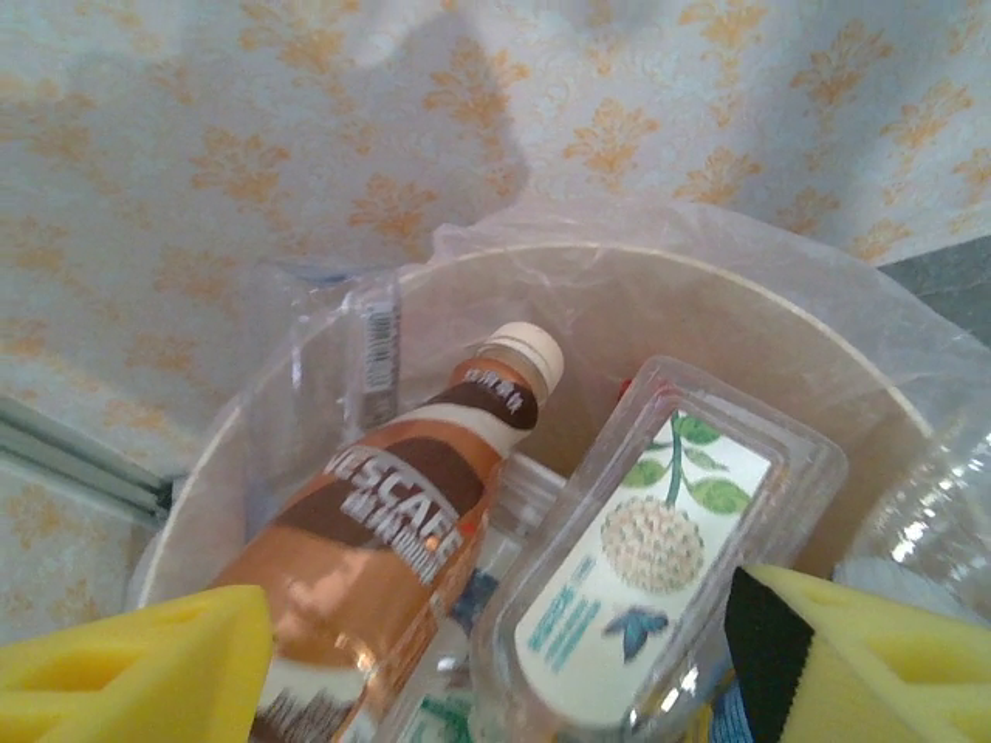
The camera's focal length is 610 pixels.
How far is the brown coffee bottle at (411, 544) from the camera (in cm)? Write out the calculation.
Physical size ≈ 5.1 cm
Opposite edges: (312, 481), (466, 579)
Size in the image = √((466 − 312)² + (579 − 481)²) = 183 px
Distance = focal length × physical size / size in the image = 610 × 5.1 / 183 = 17.0 cm
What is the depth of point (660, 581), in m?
0.14
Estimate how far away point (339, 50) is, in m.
0.30
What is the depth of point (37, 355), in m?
0.44
